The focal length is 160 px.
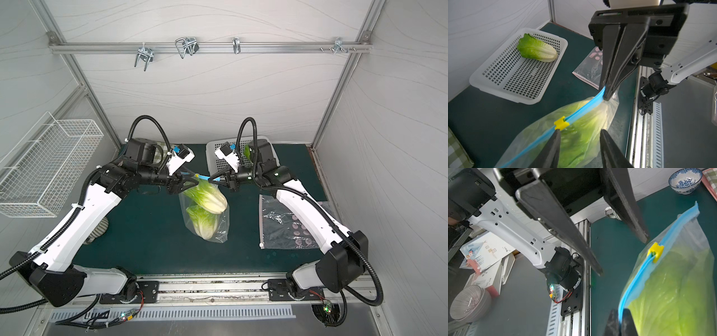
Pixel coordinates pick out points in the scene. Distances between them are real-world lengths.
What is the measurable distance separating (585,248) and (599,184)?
0.066 m

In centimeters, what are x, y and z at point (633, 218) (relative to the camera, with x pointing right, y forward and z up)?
(4.1, 12.4, 2.5)

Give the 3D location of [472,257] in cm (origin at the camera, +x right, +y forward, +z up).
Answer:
(-48.6, 88.4, -1.2)

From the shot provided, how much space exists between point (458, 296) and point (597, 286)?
0.569 m

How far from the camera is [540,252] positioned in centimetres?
46.7

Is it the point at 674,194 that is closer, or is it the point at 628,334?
the point at 628,334

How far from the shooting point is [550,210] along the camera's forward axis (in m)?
0.125

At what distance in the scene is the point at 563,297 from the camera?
57.5 centimetres

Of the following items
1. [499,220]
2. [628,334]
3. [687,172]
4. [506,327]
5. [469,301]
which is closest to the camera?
[628,334]

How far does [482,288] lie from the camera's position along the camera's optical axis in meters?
0.778

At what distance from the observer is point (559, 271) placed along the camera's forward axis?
1.635 feet

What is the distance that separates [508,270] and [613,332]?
2.887 ft

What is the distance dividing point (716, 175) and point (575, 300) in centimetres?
66.5

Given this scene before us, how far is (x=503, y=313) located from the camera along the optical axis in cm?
72.9

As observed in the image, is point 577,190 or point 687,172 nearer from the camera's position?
point 577,190

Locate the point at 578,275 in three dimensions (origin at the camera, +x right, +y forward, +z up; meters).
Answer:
(-0.007, 0.586, -0.071)

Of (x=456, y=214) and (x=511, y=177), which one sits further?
(x=456, y=214)

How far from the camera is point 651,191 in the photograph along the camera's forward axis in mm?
680

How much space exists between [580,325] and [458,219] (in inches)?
14.61

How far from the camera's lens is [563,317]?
0.555 m

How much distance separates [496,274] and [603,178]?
32.03 inches

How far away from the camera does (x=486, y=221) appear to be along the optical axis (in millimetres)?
395

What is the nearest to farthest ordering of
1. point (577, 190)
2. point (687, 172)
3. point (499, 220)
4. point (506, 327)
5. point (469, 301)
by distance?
point (577, 190)
point (499, 220)
point (687, 172)
point (506, 327)
point (469, 301)
